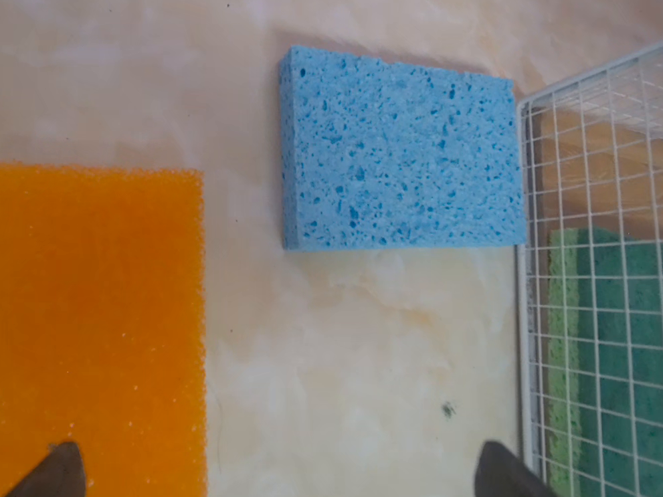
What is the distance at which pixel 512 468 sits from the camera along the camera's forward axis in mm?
89

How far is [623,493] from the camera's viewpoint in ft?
0.708

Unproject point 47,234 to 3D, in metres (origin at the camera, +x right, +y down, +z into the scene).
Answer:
(-0.085, -0.004, 0.124)

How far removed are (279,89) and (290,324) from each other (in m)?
0.090

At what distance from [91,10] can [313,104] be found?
3.48 inches

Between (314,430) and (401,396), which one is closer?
(314,430)

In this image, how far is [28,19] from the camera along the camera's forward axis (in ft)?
0.455

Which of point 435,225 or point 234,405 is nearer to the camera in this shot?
point 234,405

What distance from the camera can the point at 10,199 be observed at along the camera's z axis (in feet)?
0.392

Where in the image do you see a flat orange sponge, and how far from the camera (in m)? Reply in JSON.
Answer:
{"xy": [83, 352], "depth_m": 0.128}

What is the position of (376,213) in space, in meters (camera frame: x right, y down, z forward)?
(0.017, -0.014, 0.186)

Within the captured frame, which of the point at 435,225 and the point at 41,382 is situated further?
the point at 435,225

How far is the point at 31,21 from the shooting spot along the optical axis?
139 mm

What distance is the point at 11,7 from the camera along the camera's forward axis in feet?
0.447

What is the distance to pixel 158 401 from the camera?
0.138 m

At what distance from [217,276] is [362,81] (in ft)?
0.314

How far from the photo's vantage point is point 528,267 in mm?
242

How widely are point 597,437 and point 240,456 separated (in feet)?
0.500
